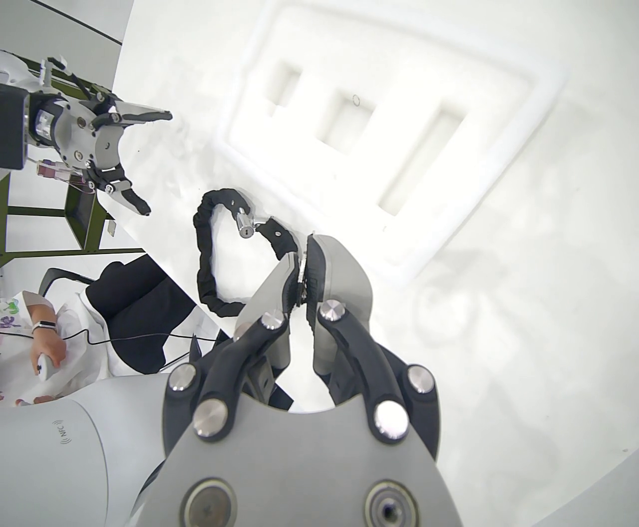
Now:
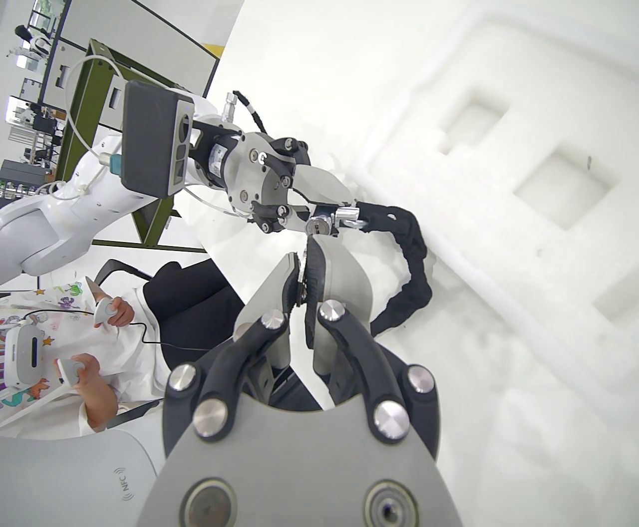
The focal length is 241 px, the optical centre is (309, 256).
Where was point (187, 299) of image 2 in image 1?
[130, 295]
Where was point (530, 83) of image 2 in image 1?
[315, 50]
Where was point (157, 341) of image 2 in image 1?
[106, 340]
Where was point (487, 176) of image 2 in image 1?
[297, 128]
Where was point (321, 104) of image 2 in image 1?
[197, 89]
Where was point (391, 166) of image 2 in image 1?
[238, 133]
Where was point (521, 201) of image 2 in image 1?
[319, 143]
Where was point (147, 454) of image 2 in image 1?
[84, 410]
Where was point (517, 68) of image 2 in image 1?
[306, 40]
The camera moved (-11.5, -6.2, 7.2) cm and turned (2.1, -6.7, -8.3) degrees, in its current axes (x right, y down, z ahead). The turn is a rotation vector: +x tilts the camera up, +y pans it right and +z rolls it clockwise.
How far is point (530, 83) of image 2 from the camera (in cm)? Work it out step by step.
Match in image 1: (315, 50)
Lens distortion: too large to triangulate
Depth: about 17.5 cm
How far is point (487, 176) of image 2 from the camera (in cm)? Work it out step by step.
Match in image 1: (297, 128)
Lens distortion: too large to triangulate
Depth: about 19.6 cm
